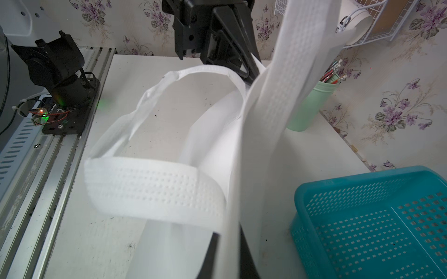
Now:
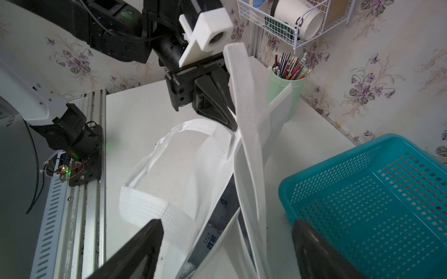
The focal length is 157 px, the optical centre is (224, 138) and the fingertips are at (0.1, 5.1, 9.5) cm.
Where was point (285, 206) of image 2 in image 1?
[300, 215]
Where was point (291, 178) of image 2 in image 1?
[311, 185]
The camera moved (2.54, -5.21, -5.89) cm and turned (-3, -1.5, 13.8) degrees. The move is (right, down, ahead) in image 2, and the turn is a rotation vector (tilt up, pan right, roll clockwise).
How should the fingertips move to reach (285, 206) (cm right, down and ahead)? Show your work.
Match in image 1: (300, 215)
Lens distortion: small
Corrected for the turn = (300, 215) rotated by (3, 1.5, -13.8) degrees = (319, 186)
Shift in x = 319 - 285 = 34 px
Pixels from centre = 319 - 224 = 95 px
Depth = (focal length × move right - pixels from centre × move ahead) / shift = (157 × 2.54 - 95 × (-5.89)) / 34 = (398.78 - (-559.55)) / 34 = 958.33 / 34 = 28.2 cm
Right of the camera ≈ 10.8 cm
Down from the camera ≈ 11.5 cm
From the fingertips = (right, down, depth) - fingertips = (10.8, 11.5, 28.2) - (0.1, 5.1, 9.5) = (10.7, 6.4, 18.7) cm
Would the fingertips close on that exact spot? no
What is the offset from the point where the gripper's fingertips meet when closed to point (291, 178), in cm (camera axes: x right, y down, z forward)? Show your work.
Match in image 1: (311, 185)
Lens distortion: small
Corrected for the turn = (311, 185) rotated by (3, 1.5, -13.8) degrees = (323, 154)
Shift in x = 323 - 291 = 32 px
Pixels from centre = 323 - 224 = 99 px
Depth = (focal length × move right - pixels from centre × move ahead) / shift = (157 × 2.54 - 99 × (-5.89)) / 32 = (398.78 - (-583.11)) / 32 = 981.89 / 32 = 30.7 cm
Right of the camera ≈ 13.0 cm
Down from the camera ≈ 7.3 cm
From the fingertips = (right, down, depth) - fingertips = (13.0, 7.3, 30.7) - (0.1, 5.1, 9.5) = (12.9, 2.2, 21.2) cm
Would the fingertips close on that exact spot? no
